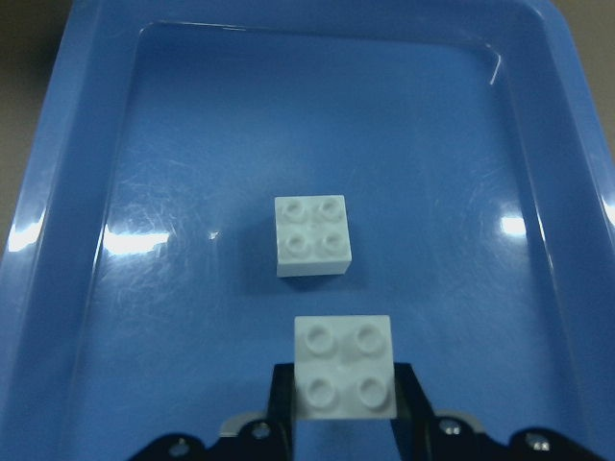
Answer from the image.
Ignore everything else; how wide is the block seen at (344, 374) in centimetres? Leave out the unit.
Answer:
3.1
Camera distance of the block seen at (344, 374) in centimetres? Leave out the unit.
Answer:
14.2
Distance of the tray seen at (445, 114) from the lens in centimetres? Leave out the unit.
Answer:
25.3
